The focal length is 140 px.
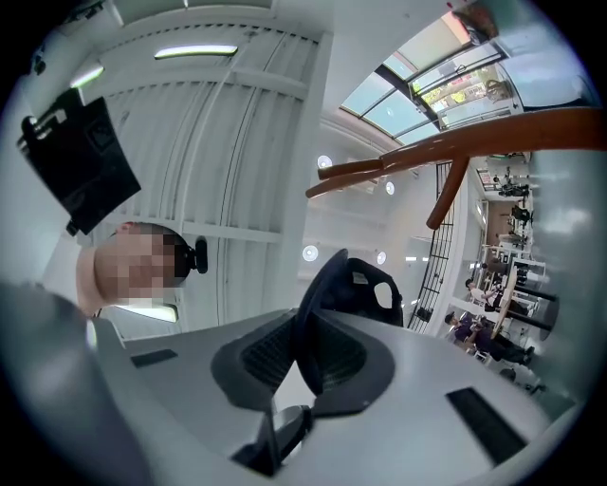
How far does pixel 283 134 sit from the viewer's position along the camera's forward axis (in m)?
1.602

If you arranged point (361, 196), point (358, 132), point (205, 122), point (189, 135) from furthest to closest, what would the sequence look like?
1. point (361, 196)
2. point (358, 132)
3. point (189, 135)
4. point (205, 122)

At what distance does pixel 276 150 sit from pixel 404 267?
7166mm

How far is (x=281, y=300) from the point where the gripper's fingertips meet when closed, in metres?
1.669

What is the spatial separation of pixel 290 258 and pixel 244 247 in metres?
0.586

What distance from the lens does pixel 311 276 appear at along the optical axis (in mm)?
5081

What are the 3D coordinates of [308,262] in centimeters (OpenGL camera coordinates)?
(21.5, -82.3, -496.9)

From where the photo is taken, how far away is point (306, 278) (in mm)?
5024

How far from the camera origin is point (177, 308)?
51.05 inches

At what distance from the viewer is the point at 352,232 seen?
536.1 cm

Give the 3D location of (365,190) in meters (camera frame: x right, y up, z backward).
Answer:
(2.511, 1.945, -5.261)

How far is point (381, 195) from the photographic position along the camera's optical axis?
18.050 feet

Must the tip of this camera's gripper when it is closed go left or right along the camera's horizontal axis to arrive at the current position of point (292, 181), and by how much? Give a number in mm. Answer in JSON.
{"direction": "left", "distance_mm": 101}

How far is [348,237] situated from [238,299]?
4556 mm

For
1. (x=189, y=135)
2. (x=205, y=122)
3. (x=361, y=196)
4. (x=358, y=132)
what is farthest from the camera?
(x=361, y=196)

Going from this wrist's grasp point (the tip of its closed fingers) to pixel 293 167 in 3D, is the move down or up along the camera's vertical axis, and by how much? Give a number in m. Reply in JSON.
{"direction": "up", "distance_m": 0.832}

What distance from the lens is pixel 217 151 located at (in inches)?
54.90

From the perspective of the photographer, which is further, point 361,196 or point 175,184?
point 361,196

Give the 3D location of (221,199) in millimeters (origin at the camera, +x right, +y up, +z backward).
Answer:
(-937, 454, -1492)

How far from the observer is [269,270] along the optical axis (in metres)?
1.750

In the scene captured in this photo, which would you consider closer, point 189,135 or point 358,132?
point 189,135

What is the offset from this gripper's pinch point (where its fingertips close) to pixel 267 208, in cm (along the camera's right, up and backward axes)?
(-41.1, 42.4, -156.7)

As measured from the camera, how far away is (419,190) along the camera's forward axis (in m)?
5.317

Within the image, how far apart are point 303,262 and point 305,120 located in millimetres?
4153

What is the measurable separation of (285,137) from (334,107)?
3557 millimetres

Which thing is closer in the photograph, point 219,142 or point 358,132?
point 219,142

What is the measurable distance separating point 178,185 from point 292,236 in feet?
4.852
